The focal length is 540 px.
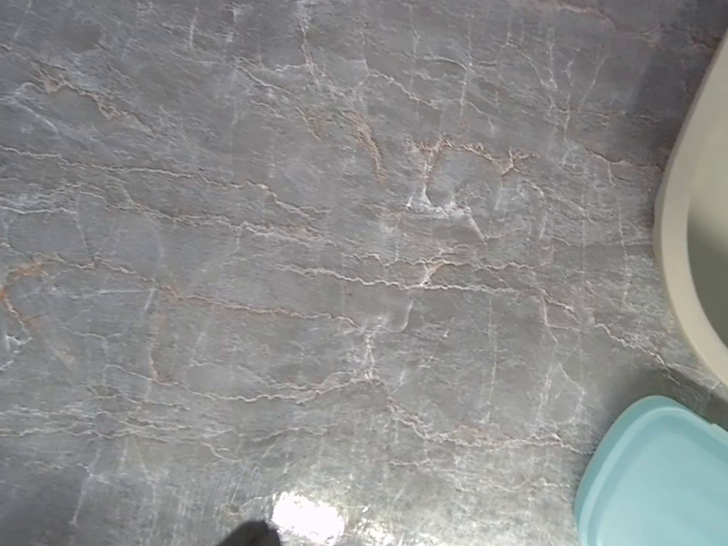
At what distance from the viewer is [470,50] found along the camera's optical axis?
0.223 m

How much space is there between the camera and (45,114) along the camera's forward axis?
0.855 feet

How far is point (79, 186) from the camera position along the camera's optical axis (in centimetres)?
26.1

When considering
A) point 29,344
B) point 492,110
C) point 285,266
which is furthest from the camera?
point 29,344

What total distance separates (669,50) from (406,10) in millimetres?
115

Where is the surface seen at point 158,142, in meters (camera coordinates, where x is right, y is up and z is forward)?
(-0.080, 0.052, 0.252)

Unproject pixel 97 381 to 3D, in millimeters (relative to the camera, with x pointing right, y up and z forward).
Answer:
(-105, -42, 266)

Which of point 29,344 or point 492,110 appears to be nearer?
point 492,110

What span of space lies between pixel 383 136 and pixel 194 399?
0.132 metres

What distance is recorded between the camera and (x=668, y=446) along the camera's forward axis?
8.04 inches

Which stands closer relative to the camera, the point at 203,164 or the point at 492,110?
the point at 492,110

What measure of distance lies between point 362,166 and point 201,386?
11.1 cm

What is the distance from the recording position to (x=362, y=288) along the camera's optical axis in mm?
241

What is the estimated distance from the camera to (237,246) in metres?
0.250

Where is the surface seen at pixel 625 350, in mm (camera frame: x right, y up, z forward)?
(116, -33, 220)

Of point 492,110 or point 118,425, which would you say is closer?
point 492,110

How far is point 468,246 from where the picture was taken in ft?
0.754

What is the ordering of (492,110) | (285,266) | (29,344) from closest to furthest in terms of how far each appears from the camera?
(492,110), (285,266), (29,344)

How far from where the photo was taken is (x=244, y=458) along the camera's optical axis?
257 mm

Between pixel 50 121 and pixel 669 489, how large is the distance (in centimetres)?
29.5

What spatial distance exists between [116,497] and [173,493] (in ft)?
0.076

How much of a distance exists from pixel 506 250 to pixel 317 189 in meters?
0.084

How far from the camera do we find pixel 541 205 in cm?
22.2
